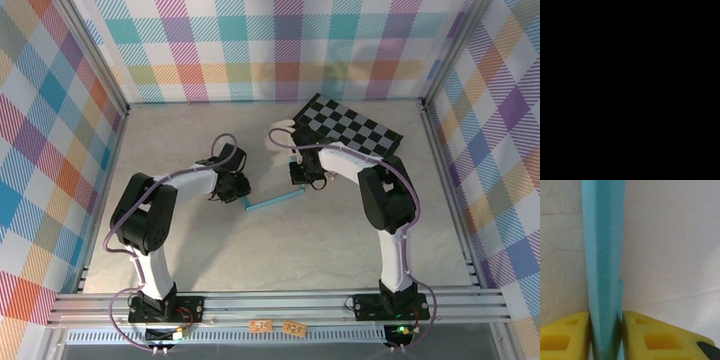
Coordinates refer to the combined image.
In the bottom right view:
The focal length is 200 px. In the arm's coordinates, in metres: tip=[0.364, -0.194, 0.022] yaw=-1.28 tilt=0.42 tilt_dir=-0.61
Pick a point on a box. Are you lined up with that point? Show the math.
Box: at (603, 239)
Where the gripper would land: (606, 321)
Gap right in the picture ~ -0.004 m
Gap up in the picture ~ 0.041 m
Picture right, in the arm's axes = (cos(yaw), sin(yaw)) = (cos(-1.28), sin(-1.28)) = (0.287, -0.958)
Picture up, in the arm's axes = (-sin(yaw), cos(yaw)) = (0.958, 0.287)
Move = gap right * picture right + gap up * picture up = -0.004 * (0.287, -0.958) + 0.041 * (0.958, 0.287) = (0.038, 0.016) m
New position = tip + move = (0.364, -0.194) + (0.038, 0.016) = (0.402, -0.178) m
Distance to move = sqrt(0.038**2 + 0.016**2) = 0.041 m
Lined up (within 0.02 m)? 0.041 >= 0.02, so no
